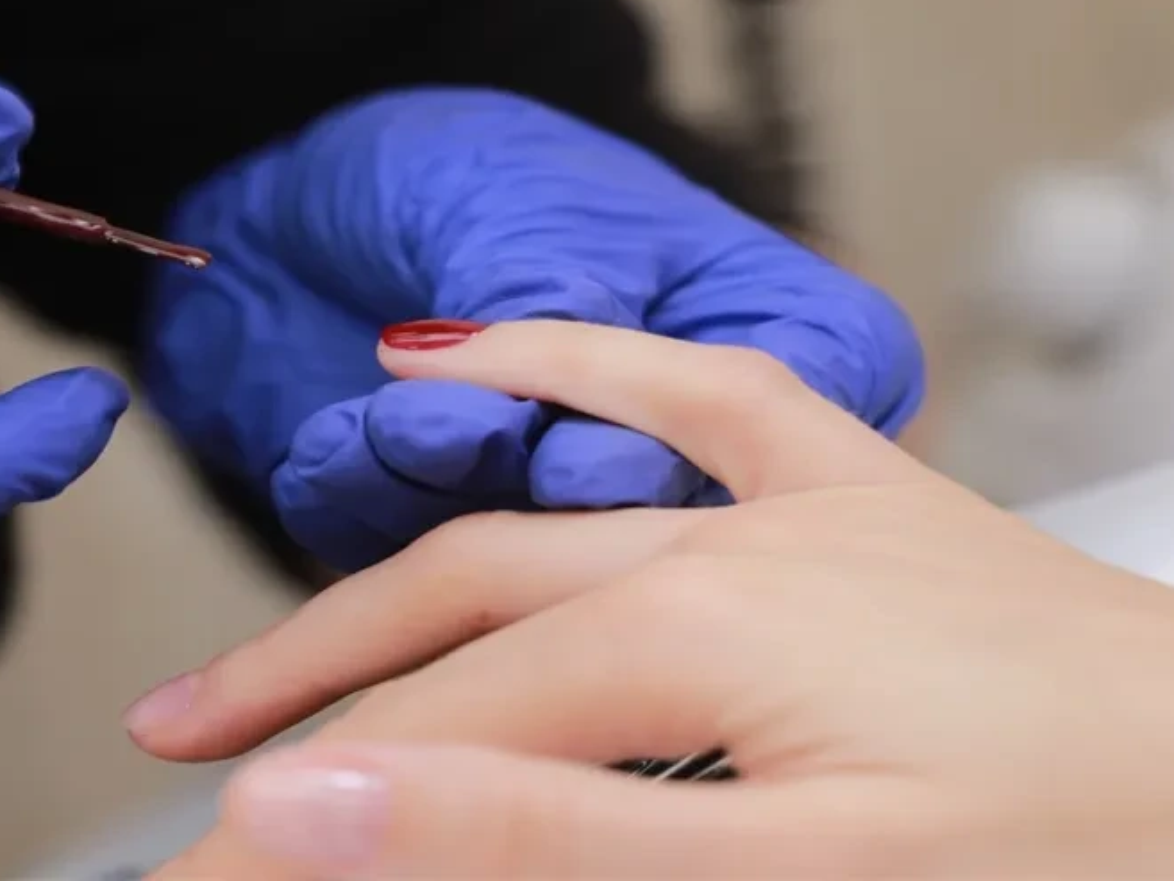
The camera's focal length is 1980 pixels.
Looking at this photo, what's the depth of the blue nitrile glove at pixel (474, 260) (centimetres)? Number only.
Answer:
27.0
